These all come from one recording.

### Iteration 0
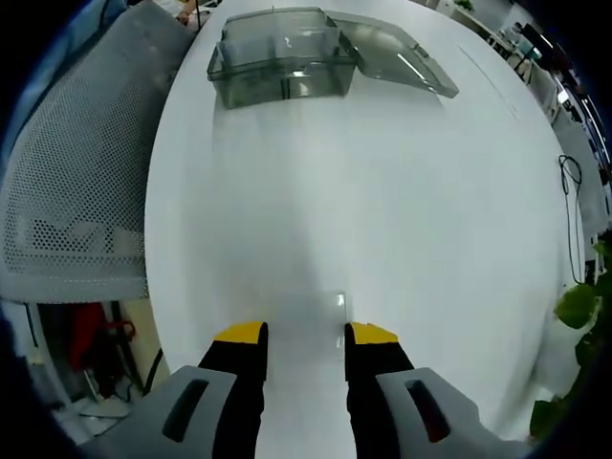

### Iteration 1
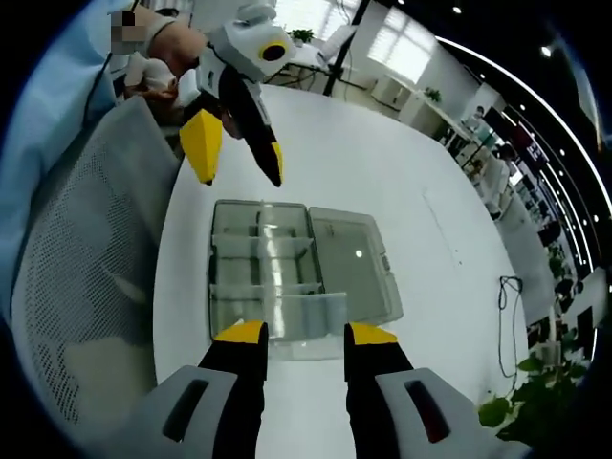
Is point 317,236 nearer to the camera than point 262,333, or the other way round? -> point 262,333
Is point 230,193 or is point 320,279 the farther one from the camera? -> point 230,193
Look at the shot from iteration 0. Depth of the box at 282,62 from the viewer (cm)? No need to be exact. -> about 10 centimeters
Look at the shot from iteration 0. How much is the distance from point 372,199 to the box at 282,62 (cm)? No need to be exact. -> about 12 centimeters
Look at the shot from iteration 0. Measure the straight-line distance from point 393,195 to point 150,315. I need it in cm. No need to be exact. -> about 21 centimeters
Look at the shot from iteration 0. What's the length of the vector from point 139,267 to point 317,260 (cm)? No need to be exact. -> about 15 centimeters
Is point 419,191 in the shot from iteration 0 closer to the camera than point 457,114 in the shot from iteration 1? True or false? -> true
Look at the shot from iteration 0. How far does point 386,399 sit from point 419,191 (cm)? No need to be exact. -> about 14 centimeters
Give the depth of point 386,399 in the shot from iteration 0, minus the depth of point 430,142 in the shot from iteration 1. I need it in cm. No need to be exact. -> -79 centimeters
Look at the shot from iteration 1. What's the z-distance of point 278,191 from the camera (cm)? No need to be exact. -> about 32 centimeters
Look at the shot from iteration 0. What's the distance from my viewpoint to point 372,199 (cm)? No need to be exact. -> about 13 centimeters
